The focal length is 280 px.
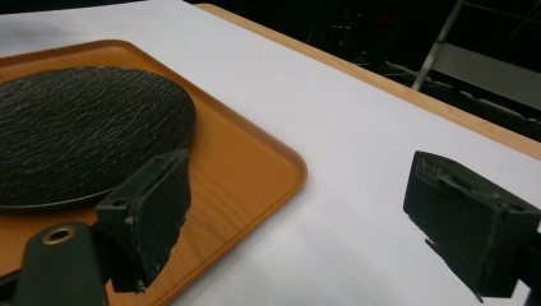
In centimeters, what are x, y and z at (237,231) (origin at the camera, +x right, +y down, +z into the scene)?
(-2.5, 6.1, 21.5)

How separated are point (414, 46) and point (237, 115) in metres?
1.677

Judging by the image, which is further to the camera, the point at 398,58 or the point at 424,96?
the point at 398,58

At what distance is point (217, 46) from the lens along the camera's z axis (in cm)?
47.8

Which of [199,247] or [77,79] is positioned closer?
[199,247]

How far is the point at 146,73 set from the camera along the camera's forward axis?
0.344 m

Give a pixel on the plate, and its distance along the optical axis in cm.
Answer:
[82, 134], 26.6 cm

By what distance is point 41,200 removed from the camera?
0.205 m

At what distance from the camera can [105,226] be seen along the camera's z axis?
0.204 feet

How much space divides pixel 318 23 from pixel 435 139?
1.459m

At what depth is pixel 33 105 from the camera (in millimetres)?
290

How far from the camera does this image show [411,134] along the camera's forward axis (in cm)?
34.6

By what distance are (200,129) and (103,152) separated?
95mm

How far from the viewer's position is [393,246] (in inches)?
8.83

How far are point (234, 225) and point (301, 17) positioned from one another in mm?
1630

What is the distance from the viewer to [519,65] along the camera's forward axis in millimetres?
1398

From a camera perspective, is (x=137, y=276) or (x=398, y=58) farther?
(x=398, y=58)

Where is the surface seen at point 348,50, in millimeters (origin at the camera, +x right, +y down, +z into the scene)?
(529, -687, 1856)
